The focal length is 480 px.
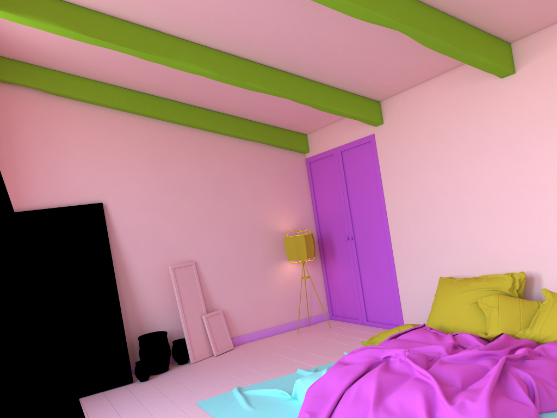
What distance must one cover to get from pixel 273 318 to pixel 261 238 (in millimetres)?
1191

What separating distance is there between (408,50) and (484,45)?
28.4 inches

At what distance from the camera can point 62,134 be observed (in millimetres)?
5987

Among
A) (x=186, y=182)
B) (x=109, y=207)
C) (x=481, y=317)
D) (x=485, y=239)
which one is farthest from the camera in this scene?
(x=186, y=182)

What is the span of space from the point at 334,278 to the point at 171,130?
3269 mm

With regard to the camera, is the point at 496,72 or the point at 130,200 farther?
the point at 130,200

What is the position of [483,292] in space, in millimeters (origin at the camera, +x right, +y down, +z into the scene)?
(1934, 736, 4556)

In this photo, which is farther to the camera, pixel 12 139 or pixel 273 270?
pixel 273 270

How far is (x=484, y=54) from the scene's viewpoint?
427cm

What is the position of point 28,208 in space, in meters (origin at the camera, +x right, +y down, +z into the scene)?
(-2.97, -0.07, 5.73)

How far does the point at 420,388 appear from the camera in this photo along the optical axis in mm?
3157

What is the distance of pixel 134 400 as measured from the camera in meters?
5.06

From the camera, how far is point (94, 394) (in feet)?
18.0

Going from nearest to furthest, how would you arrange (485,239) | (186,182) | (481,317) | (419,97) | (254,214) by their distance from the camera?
1. (481,317)
2. (485,239)
3. (419,97)
4. (186,182)
5. (254,214)

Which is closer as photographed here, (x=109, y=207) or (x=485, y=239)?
(x=485, y=239)

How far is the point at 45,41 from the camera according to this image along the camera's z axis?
5.16m

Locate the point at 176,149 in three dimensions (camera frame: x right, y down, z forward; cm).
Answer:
(-141, -89, 667)

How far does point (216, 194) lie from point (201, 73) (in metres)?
2.23

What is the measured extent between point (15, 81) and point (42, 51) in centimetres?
57

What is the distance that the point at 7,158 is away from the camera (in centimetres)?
567

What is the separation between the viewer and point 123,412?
4.74 metres

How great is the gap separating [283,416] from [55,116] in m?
4.47

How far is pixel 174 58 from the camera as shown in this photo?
4.81 meters
